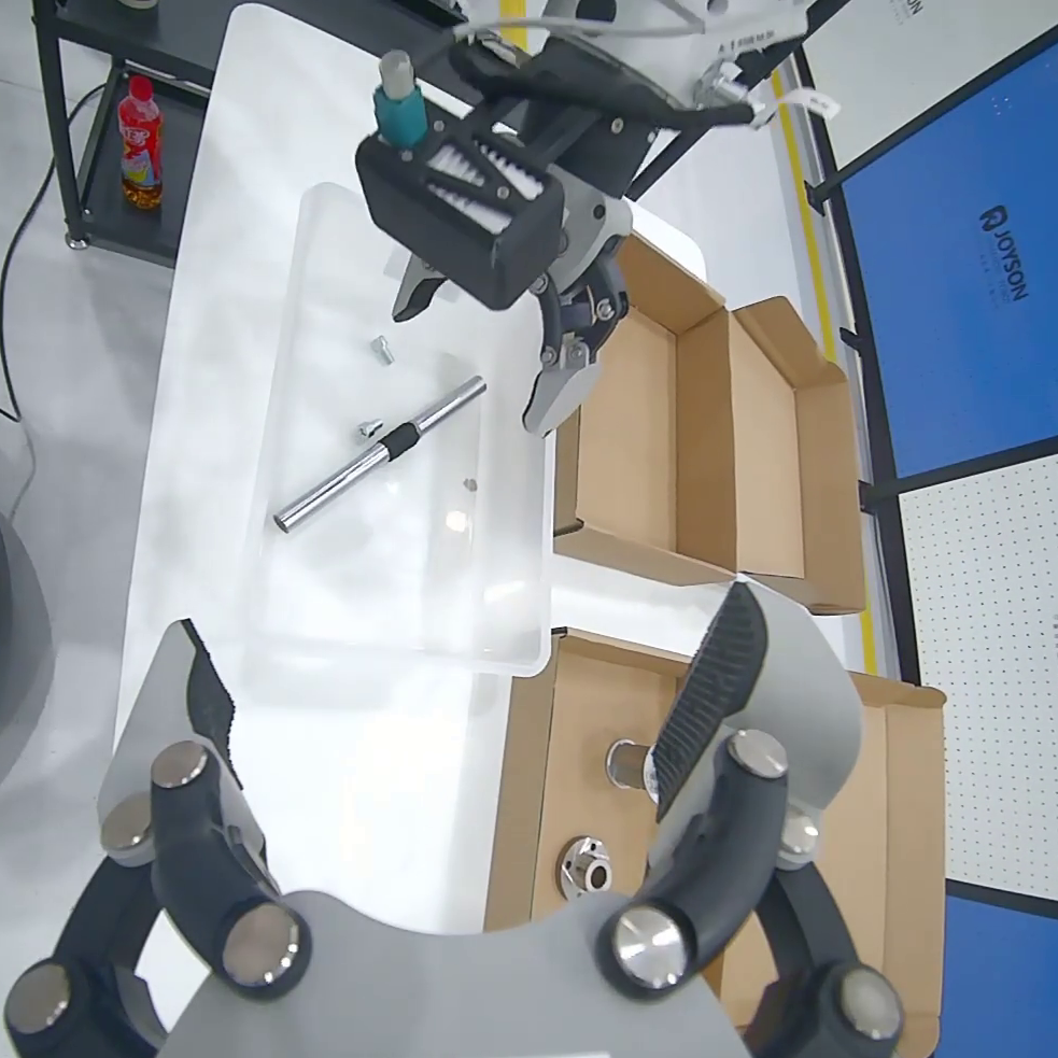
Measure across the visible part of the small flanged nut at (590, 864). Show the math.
Real size ≈ 4.1 cm
Edges: (558, 873), (609, 859)
Size in pixels = √((609 − 558)² + (873 − 859)²) = 53 px
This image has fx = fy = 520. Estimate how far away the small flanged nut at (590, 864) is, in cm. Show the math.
Distance from the camera = focal length × real size ÷ size in pixels = 520 × 4.1 ÷ 53 = 40.2 cm
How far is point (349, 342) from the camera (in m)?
0.399
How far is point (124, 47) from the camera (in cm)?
51.0
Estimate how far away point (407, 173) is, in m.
0.156
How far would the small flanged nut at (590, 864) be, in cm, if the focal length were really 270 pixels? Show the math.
Distance from the camera = focal length × real size ÷ size in pixels = 270 × 4.1 ÷ 53 = 20.9 cm
